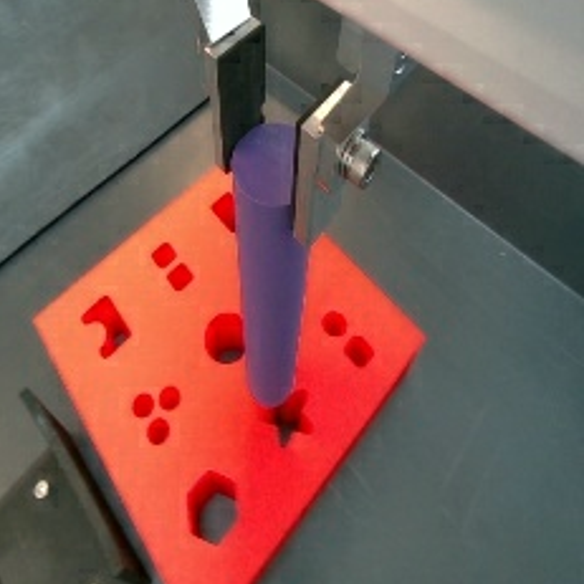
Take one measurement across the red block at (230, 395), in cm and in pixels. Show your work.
Physical size: about 22.8 cm
Endpoints: (99, 265), (321, 486)
Size in pixels = sqrt((321 - 99)^2 + (486 - 265)^2) = 313 px
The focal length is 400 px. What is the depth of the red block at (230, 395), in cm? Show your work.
Depth = focal length * physical size / size in pixels = 400 * 22.8 / 313 = 29.1 cm
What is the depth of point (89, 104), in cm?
45.2
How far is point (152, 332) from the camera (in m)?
0.318
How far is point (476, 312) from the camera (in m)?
0.377
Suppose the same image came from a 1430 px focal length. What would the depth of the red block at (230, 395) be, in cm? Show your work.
Depth = focal length * physical size / size in pixels = 1430 * 22.8 / 313 = 104.2 cm
